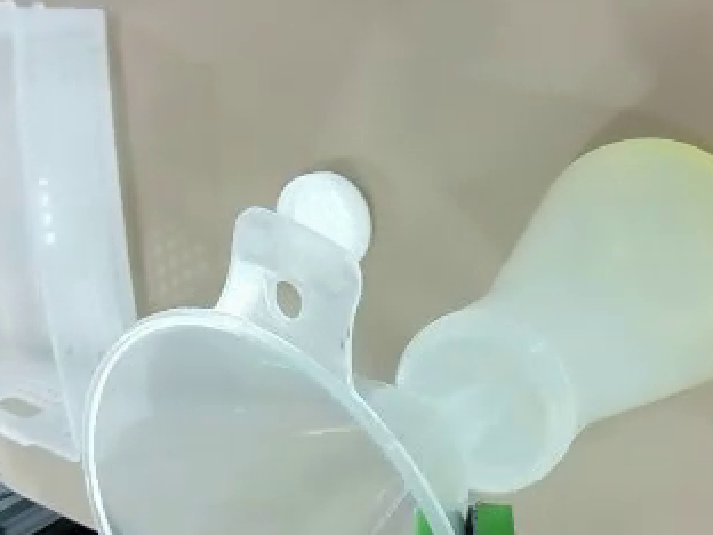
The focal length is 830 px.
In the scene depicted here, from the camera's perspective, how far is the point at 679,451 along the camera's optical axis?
347 millimetres

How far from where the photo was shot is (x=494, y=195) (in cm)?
37.1

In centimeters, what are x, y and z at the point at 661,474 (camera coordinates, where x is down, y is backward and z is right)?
(9.5, -35.5, 14.0)

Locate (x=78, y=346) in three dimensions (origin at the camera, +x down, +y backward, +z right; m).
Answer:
(0.048, -0.507, -0.178)

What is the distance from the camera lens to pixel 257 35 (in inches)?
16.84

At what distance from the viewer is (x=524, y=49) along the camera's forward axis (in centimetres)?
34.4

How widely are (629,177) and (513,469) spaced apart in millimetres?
143

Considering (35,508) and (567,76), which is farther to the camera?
(35,508)

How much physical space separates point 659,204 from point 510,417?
124 mm

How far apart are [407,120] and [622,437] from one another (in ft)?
0.589

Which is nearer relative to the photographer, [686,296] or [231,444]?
[231,444]

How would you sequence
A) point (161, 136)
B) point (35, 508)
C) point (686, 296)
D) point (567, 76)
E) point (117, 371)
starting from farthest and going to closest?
point (35, 508) → point (161, 136) → point (567, 76) → point (686, 296) → point (117, 371)

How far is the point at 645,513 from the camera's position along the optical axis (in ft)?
1.199

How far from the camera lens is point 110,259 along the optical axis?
52.9cm

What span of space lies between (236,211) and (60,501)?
0.391m

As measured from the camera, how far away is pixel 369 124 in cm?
40.2

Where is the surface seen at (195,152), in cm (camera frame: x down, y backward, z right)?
(-6.8, -47.8, -9.5)

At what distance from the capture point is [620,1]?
0.314 meters

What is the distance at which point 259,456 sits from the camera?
175 millimetres

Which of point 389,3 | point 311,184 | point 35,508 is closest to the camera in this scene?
point 389,3

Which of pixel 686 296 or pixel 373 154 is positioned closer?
pixel 686 296

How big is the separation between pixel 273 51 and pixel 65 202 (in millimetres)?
167

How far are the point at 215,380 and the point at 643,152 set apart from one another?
0.213 metres
